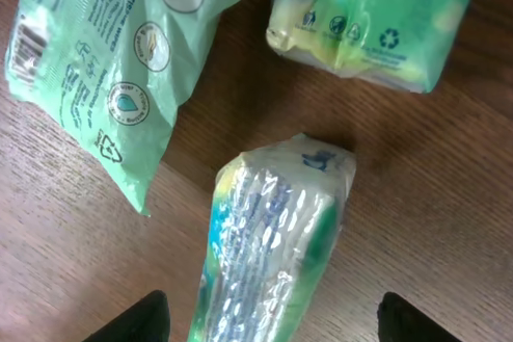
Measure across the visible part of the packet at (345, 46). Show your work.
Physical size: about 4.8 cm
Edges: (271, 46), (451, 46)
Size in pixels = 451 - 271 = 180 px
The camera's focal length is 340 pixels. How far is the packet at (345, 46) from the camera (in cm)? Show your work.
Depth = focal length * physical size / size in pixels = 340 * 4.8 / 180 = 9.1 cm
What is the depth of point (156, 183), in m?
0.149
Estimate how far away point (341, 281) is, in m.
0.139
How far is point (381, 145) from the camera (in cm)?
12.2
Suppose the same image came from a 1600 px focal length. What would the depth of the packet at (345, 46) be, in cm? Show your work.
Depth = focal length * physical size / size in pixels = 1600 * 4.8 / 180 = 42.7 cm
